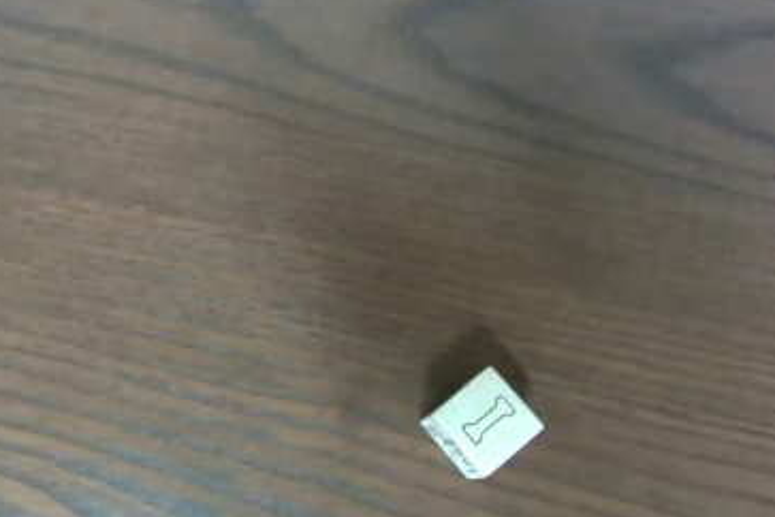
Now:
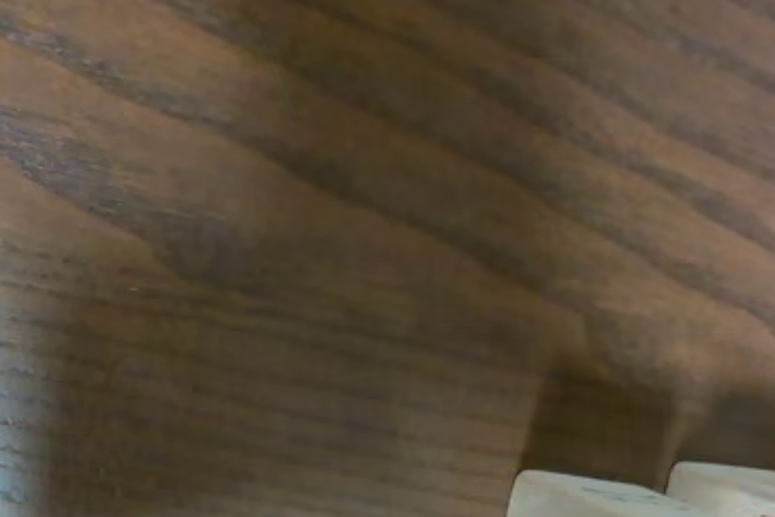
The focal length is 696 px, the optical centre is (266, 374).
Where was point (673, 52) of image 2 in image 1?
[708, 492]
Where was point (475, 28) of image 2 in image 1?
[606, 497]
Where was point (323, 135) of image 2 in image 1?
out of view
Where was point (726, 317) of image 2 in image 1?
out of view
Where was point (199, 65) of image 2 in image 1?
out of view
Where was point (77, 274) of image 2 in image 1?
out of view
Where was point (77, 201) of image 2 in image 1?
out of view
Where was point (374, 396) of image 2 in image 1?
out of view
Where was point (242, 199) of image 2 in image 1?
out of view
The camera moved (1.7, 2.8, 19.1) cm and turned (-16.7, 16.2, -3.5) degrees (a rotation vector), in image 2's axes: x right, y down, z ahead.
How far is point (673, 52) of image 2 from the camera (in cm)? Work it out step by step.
Match in image 1: (708, 492)
Lens distortion: small
Without the rotation = (708, 492) rotated by (16.7, -16.2, 3.5) degrees = (464, 302)
Parallax in y = 302 - 52 = 250 px
Pixels from centre = 302 - 374 = -72 px
Depth = (focal length · move down - pixels from centre · move ahead) / parallax = (696 · 2.8 - (-72) · 19.1) / 250 = (1948.8 - (-1375.2)) / 250 = 3324 / 250 = 13.3 cm
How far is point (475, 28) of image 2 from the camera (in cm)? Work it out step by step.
Match in image 1: (606, 497)
Lens distortion: small
Without the rotation = (606, 497) rotated by (16.7, -16.2, 3.5) degrees = (382, 302)
Parallax in y = 302 - 28 = 274 px
Pixels from centre = 302 - 374 = -72 px
Depth = (focal length · move down - pixels from centre · move ahead) / parallax = (696 · 2.8 - (-72) · 19.1) / 274 = (1948.8 - (-1375.2)) / 274 = 3324 / 274 = 12.1 cm
